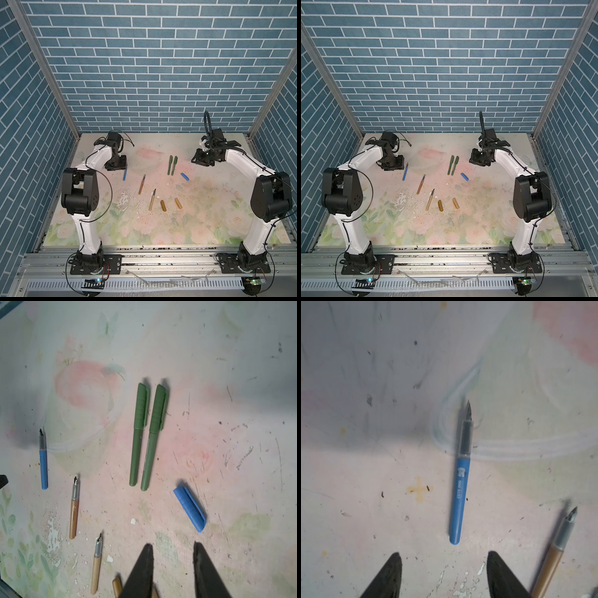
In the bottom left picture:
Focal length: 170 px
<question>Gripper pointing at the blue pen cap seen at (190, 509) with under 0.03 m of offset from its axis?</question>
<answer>No</answer>
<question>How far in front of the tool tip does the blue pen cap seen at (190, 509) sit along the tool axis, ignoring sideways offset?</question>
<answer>0.096 m</answer>
